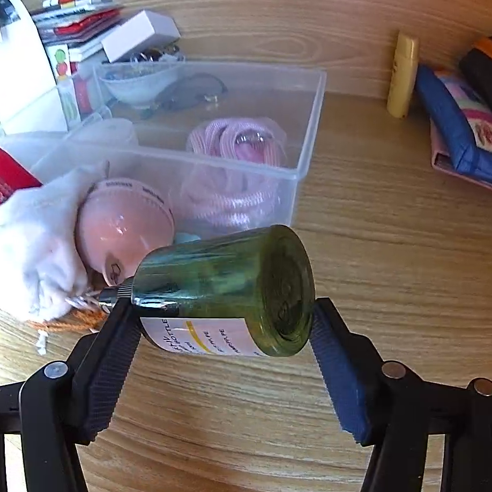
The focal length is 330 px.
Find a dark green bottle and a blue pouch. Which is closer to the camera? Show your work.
Dark green bottle: pixel (228, 290), depth ≈ 9.3 cm
Blue pouch: pixel (474, 135), depth ≈ 20.9 cm
Comparison: 9.3 < 20.9
Closer: dark green bottle
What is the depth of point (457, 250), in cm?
20.2
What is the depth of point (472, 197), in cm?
24.0
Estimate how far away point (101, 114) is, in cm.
35.6
